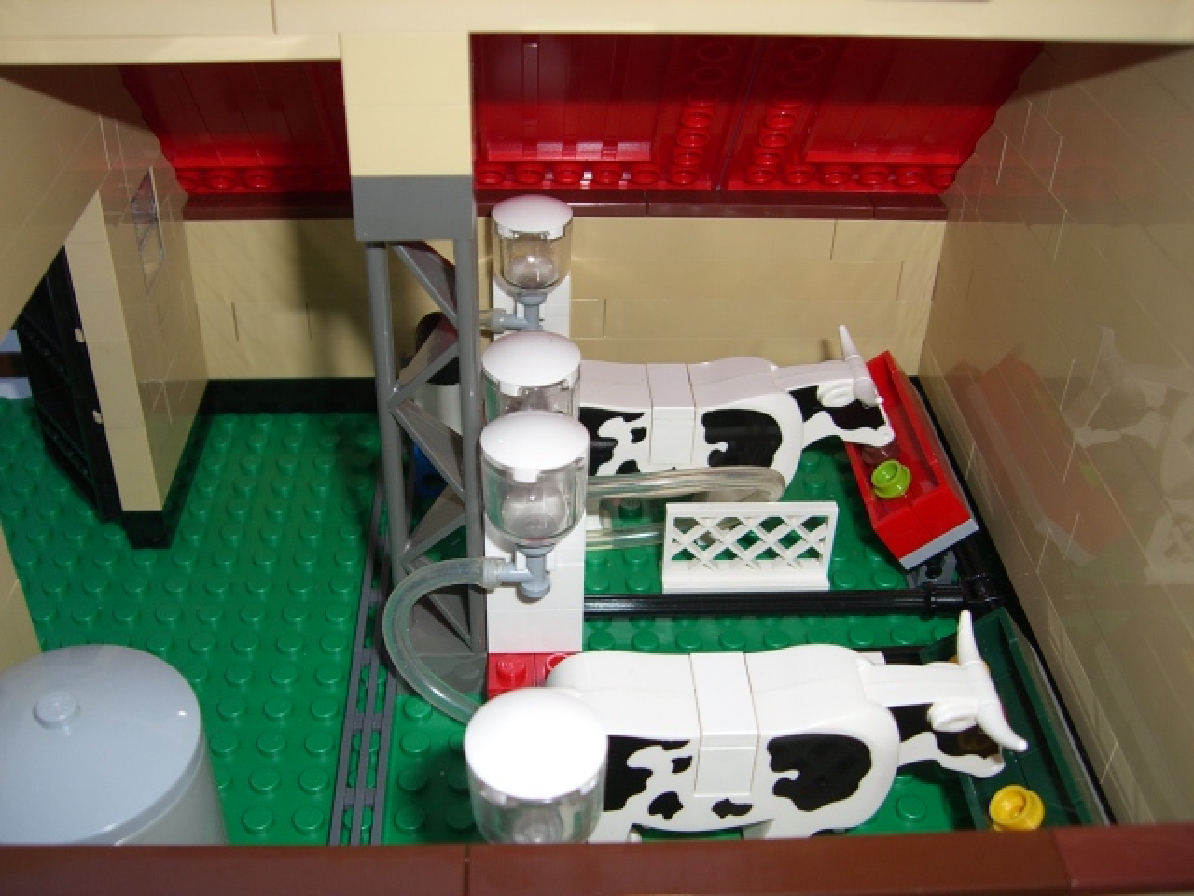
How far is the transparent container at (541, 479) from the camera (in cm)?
19.6
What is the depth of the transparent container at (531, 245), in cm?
26.0
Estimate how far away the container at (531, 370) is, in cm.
21.5
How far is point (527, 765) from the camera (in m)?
0.141
